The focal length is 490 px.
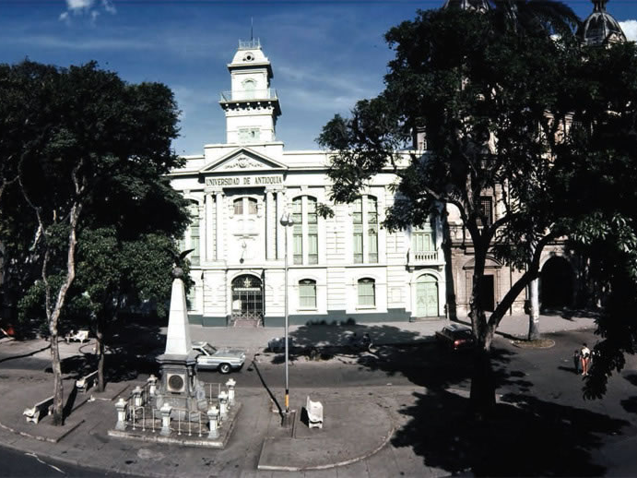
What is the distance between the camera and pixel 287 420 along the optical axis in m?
17.2

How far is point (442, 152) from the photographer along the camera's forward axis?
18581 millimetres

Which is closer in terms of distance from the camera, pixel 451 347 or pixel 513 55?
pixel 513 55

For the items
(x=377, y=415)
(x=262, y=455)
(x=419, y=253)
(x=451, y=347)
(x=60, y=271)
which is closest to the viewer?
(x=262, y=455)

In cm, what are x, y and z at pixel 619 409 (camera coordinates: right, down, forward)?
(1119, 631, 1833)

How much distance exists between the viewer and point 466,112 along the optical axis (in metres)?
17.0

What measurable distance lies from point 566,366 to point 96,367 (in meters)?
23.6

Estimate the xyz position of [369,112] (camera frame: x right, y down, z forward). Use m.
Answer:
(1.87, -4.66, 18.20)

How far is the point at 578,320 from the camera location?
119 ft

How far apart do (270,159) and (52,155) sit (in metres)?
16.2

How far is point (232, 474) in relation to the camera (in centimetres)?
1411

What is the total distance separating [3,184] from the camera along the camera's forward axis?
854 inches

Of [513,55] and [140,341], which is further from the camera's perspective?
[140,341]

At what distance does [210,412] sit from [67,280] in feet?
25.4

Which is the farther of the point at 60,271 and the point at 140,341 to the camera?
the point at 140,341

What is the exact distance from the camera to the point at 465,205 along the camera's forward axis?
19.1 metres

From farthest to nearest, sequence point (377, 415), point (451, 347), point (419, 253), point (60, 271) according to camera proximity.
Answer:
point (419, 253) > point (451, 347) > point (60, 271) > point (377, 415)

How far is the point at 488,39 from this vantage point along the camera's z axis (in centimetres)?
1727

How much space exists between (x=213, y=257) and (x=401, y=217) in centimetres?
1947

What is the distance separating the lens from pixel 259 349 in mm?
29462

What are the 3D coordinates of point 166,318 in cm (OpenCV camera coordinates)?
(-1138, 597, 3703)

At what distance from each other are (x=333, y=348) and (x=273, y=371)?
17.4 ft

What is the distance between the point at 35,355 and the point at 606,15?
187 ft
